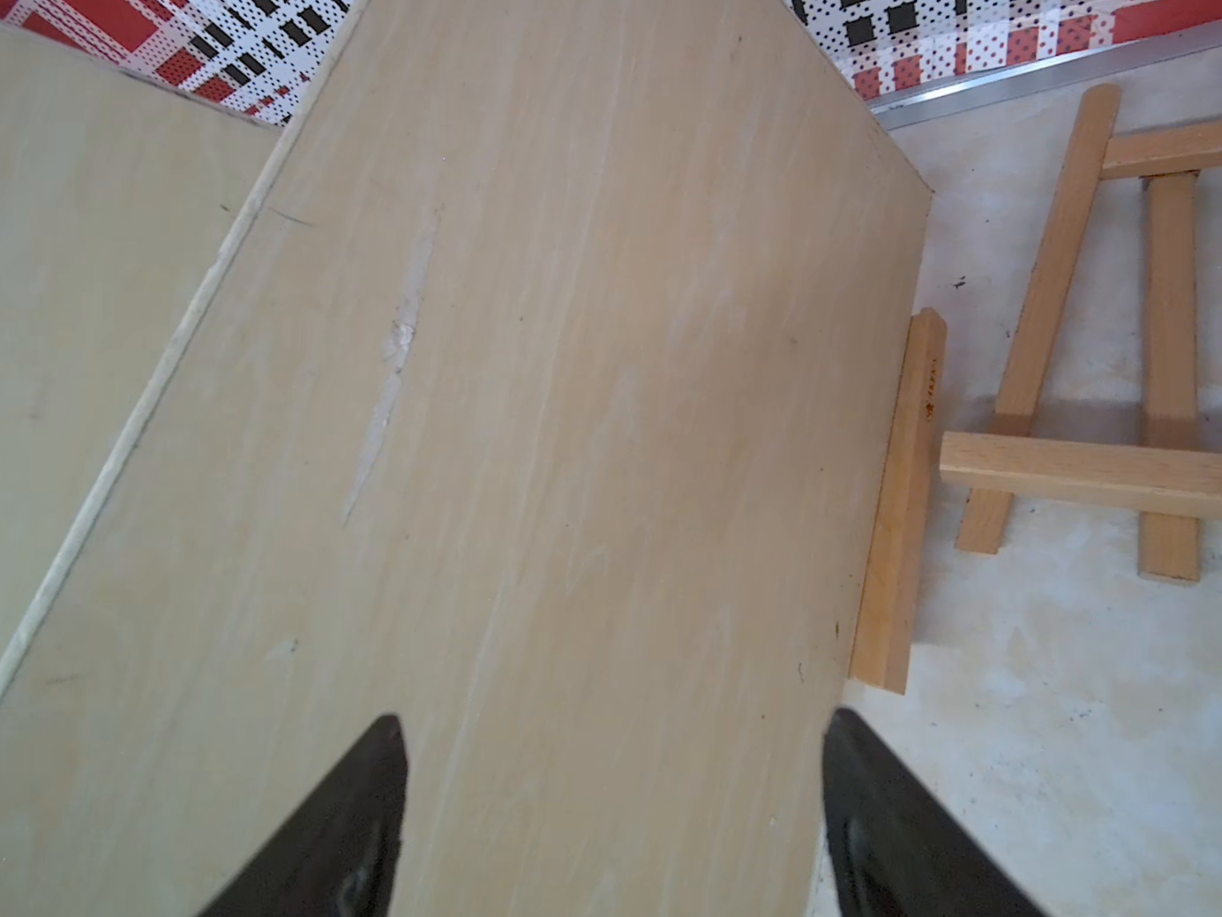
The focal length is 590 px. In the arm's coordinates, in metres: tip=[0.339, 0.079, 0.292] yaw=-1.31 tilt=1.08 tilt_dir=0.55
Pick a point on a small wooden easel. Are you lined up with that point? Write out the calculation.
Small wooden easel: pixel (1120, 484)
Where the gripper would land if lowered vertically: (864, 792)
Gap right in the picture ~ 0.141 m
Gap up in the picture ~ 0.112 m
Picture right, in the arm's axes = (cos(yaw), sin(yaw)) = (cos(-1.31), sin(-1.31)) = (0.258, -0.966)
Picture up, in the arm's axes = (-sin(yaw), cos(yaw)) = (0.966, 0.258)
Move = gap right * picture right + gap up * picture up = 0.141 * (0.258, -0.966) + 0.112 * (0.966, 0.258) = (0.145, -0.107) m
Goal = tip + move = (0.339, 0.079) + (0.145, -0.107) = (0.484, -0.028) m
Length of the move = sqrt(0.145**2 + (-0.107)**2) = 0.180 m
Lined up (within 0.02 m)? 0.180 >= 0.02, so no
